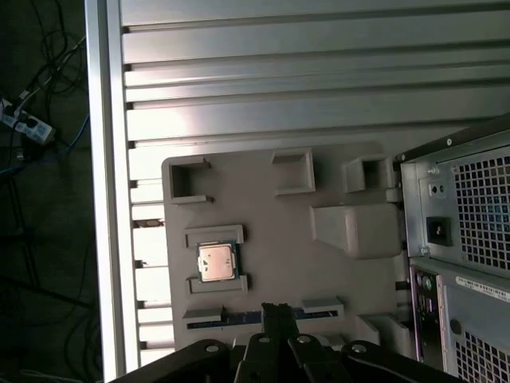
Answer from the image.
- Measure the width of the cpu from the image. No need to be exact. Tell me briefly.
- Around 34 mm across.
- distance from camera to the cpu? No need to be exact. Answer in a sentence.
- It's roughly 292 mm from the lens.
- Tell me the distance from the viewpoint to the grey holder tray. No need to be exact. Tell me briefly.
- Close to 306 mm.
